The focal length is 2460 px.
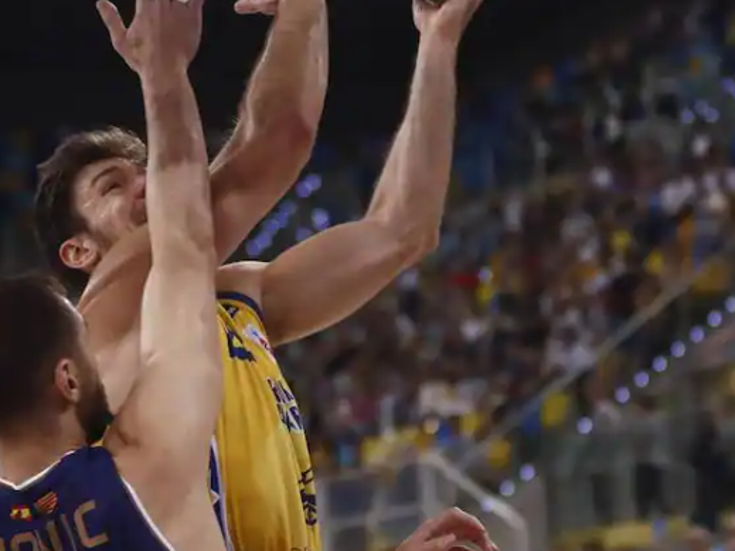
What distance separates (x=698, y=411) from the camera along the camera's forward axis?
44.7 ft

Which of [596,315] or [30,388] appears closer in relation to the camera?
[30,388]

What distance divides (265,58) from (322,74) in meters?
0.10

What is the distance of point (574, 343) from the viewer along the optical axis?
17.7 m

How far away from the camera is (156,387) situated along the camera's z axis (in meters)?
3.05

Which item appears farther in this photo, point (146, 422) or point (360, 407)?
point (360, 407)

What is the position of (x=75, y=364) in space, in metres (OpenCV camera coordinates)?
(-0.37, 0.11, 3.08)

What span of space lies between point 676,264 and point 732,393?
395 centimetres

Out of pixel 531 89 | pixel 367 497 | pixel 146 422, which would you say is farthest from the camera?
pixel 531 89

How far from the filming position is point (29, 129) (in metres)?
23.9

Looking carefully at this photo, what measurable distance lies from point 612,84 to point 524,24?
2.20 metres

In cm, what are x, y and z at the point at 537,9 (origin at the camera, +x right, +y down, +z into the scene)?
(154, -241, 2226)

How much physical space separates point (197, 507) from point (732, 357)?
1145cm

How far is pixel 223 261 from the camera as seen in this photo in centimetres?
401

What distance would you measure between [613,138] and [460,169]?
265cm

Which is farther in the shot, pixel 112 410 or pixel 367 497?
pixel 367 497

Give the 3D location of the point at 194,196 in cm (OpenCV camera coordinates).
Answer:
(-22, -10, 319)

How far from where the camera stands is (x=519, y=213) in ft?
67.0

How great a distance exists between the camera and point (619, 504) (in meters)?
13.8

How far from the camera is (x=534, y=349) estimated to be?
18.2 m

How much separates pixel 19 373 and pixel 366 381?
51.9 ft

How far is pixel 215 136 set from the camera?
22000 millimetres

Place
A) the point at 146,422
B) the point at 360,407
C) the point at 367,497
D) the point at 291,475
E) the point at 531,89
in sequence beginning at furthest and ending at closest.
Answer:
1. the point at 531,89
2. the point at 360,407
3. the point at 367,497
4. the point at 291,475
5. the point at 146,422
